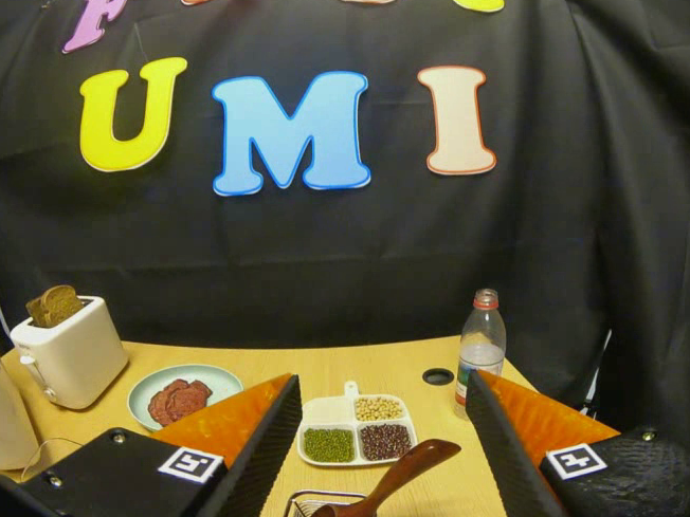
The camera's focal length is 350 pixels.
Input: Work out how far the point at (477, 302) is from the camera's viewpoint.
Output: 38.9 cm
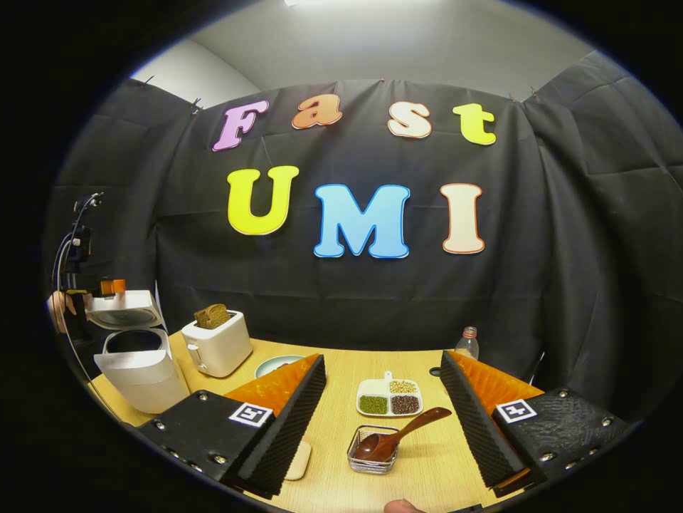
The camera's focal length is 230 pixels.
Input: Work out how far the point at (549, 219) is from the camera's viewpoint.
Output: 62.6 cm
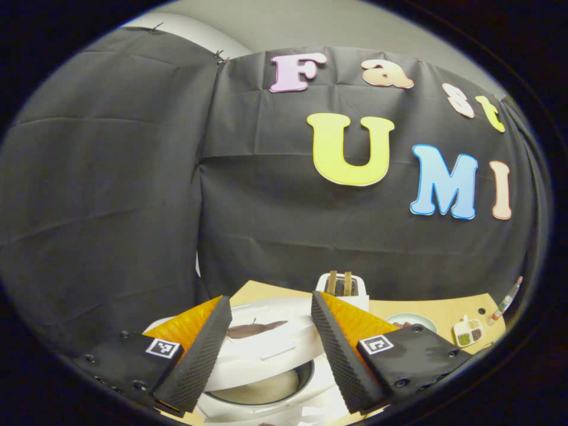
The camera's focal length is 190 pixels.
Input: Work out how far the point at (268, 204) is from the camera's viewpoint.
Output: 78.7 cm
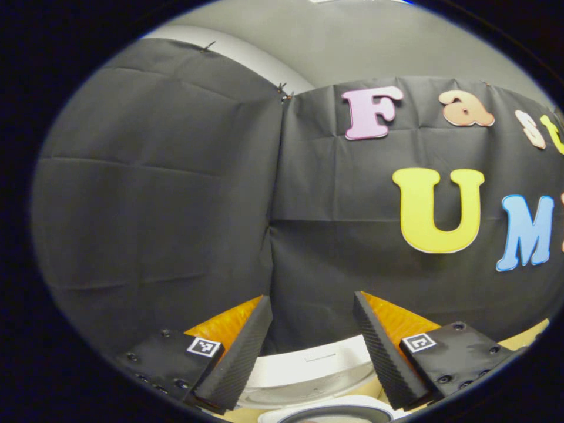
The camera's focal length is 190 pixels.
Input: Work out how far the point at (386, 219) is from the camera's viewpoint.
Output: 59.4 cm
